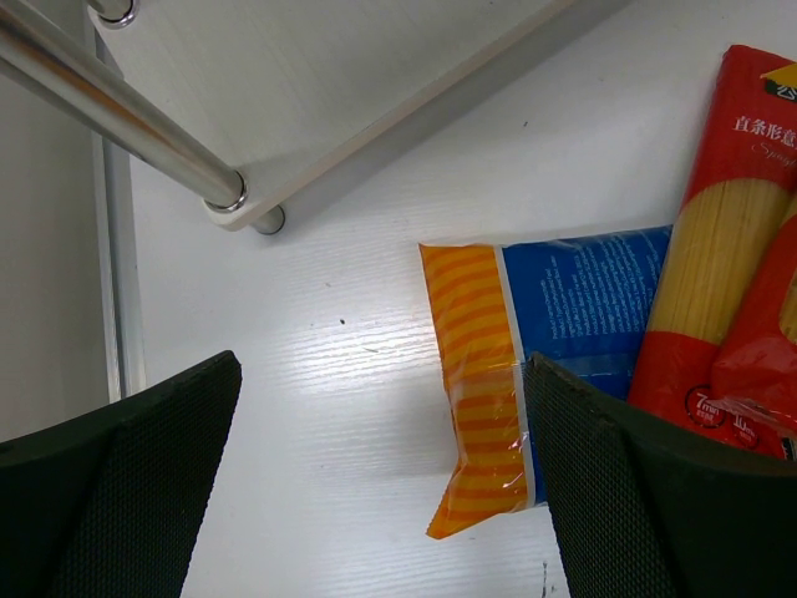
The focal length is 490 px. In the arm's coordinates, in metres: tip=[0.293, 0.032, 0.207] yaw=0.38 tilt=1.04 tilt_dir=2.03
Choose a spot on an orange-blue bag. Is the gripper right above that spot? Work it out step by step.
Orange-blue bag: at (499, 375)
Going straight down, the gripper lands at: (427, 371)
Gap right in the picture: about 0.045 m
Gap up in the picture: about -0.003 m
Picture right, in the arm's axes = (cos(yaw), sin(yaw)) = (cos(0.38), sin(0.38)) = (0.929, 0.371)
Picture up, in the arm's axes = (-sin(yaw), cos(yaw)) = (-0.371, 0.929)
Move = gap right * picture right + gap up * picture up = 0.045 * (0.929, 0.371) + (-0.003) * (-0.371, 0.929) = (0.043, 0.014) m
Goal = tip + move = (0.293, 0.032) + (0.043, 0.014) = (0.336, 0.046) m
Length of the move = sqrt(0.043^2 + 0.014^2) = 0.045 m
Lined up (within 0.02 m)? 0.045 >= 0.02, so no
